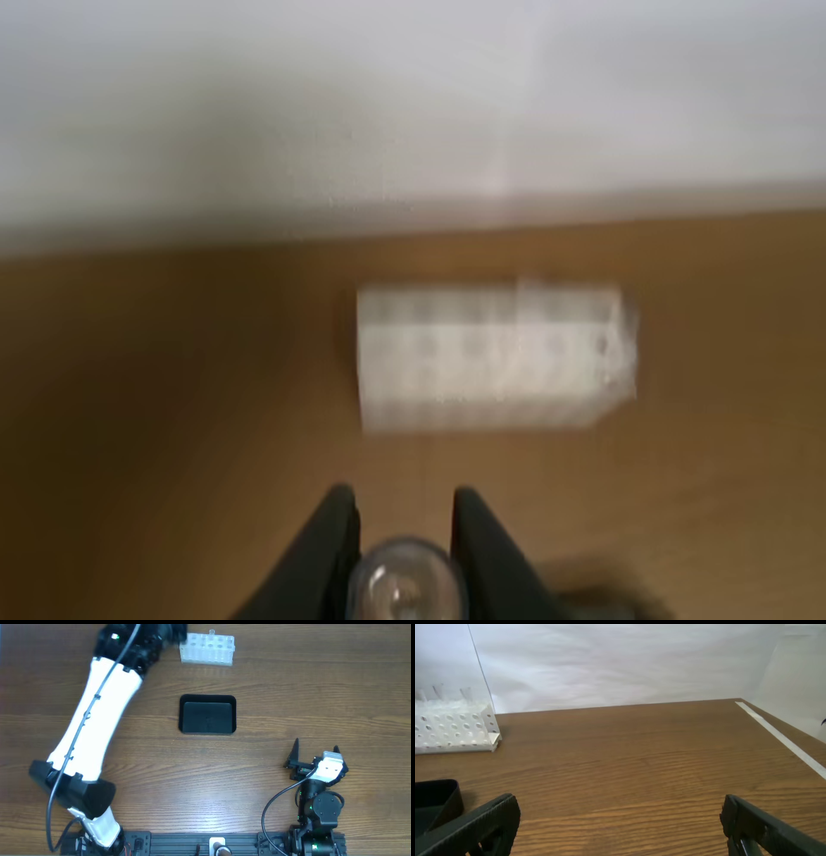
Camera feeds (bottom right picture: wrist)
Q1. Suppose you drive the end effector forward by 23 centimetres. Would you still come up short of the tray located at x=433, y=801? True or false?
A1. False

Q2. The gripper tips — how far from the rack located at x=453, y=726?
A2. Approx. 44.3 centimetres

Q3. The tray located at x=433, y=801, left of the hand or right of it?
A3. Left

